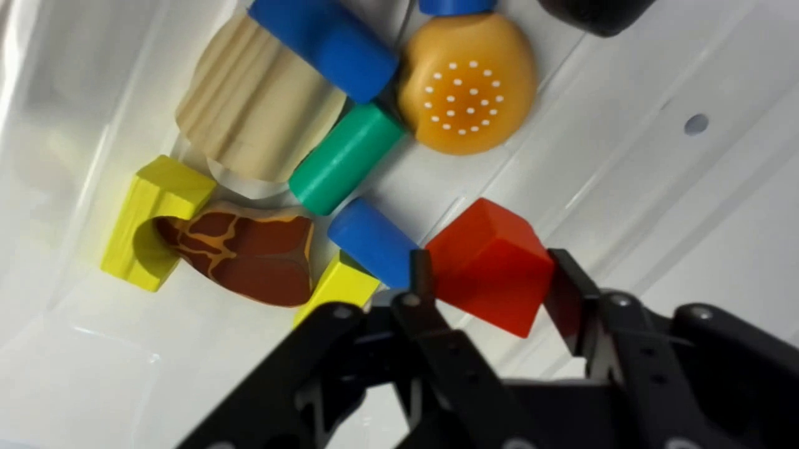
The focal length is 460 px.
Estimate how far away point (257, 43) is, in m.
0.202
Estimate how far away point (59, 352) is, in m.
0.303
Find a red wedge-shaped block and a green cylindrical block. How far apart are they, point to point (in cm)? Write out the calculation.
Red wedge-shaped block: at (492, 262), depth ≈ 15.1 cm
Green cylindrical block: at (337, 166), depth ≈ 21.8 cm
Gap in the image plane ≈ 7.3 cm
Depth gap = 21.8 − 15.1 = 6.7 cm
Total distance = √(gap in the image plane² + depth gap²) = √(7.3² + 6.7²) = 9.9 cm
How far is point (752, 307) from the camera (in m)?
0.341
